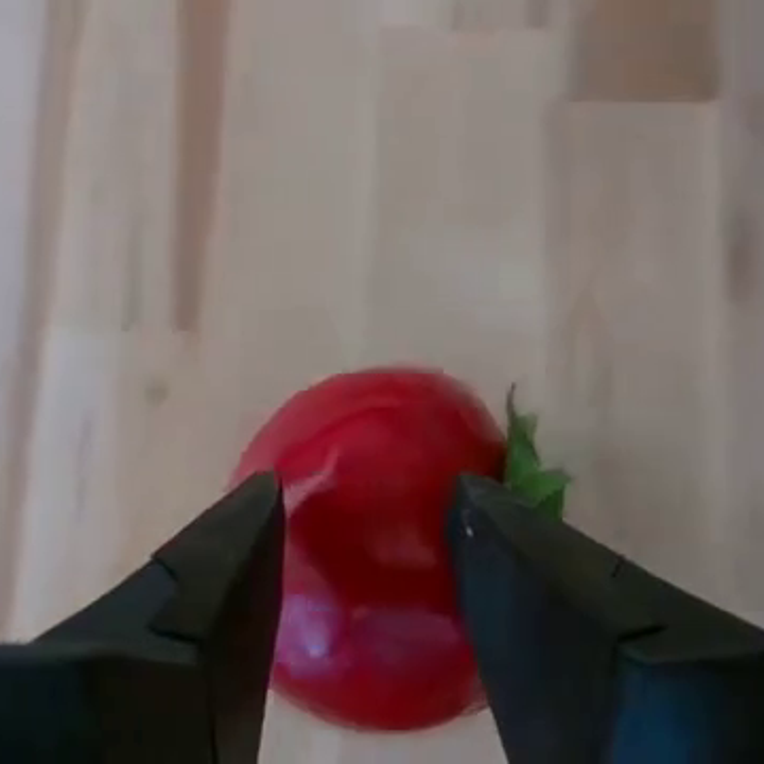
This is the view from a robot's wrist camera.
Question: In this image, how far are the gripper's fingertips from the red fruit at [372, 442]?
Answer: 0.4 inches.

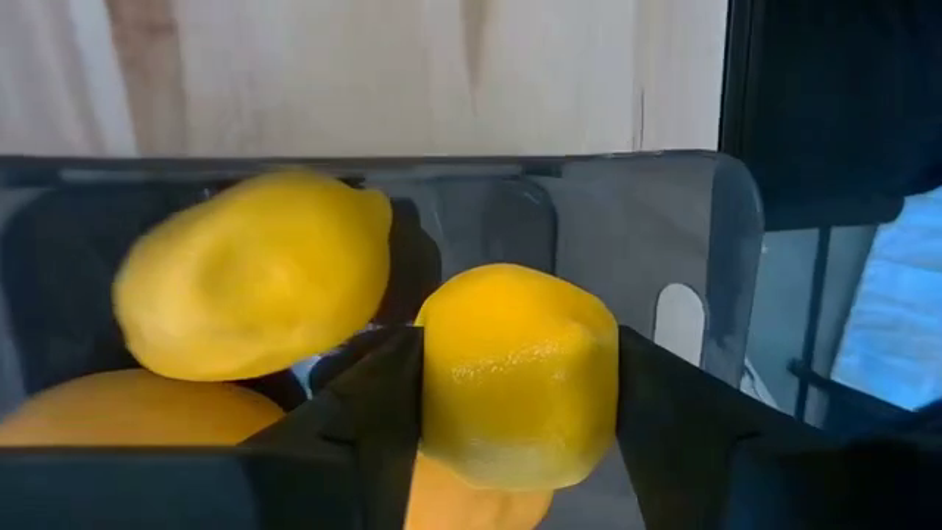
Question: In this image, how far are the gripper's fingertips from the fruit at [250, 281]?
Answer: 2.5 inches.

